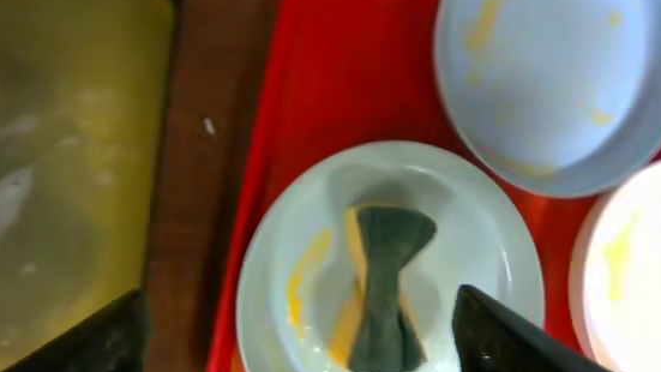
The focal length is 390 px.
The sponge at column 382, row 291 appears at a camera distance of 8 inches.
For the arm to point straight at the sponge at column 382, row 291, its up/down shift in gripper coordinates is 3 inches down.
